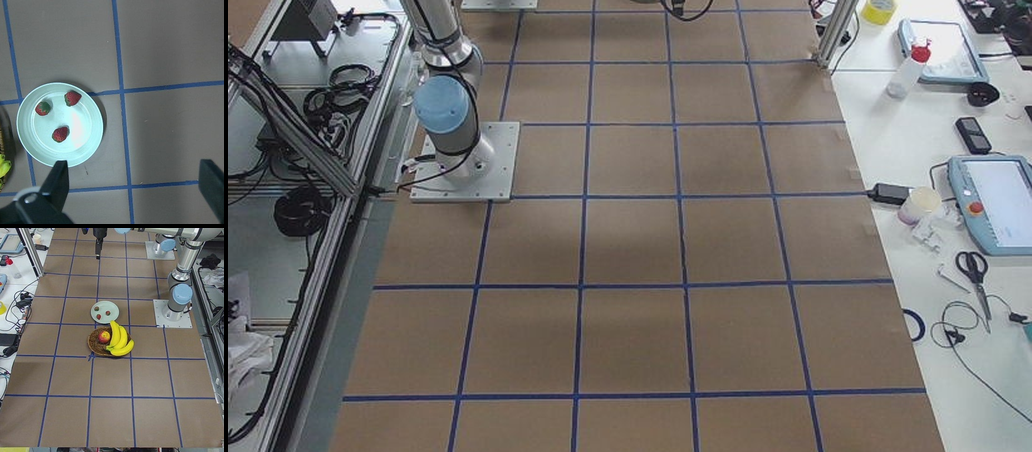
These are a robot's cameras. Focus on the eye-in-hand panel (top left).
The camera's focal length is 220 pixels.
To be level with the strawberries at x=43, y=108, the gripper must still advance 12.5 inches.
To grasp the strawberries at x=43, y=108, the jaws have to slide left.
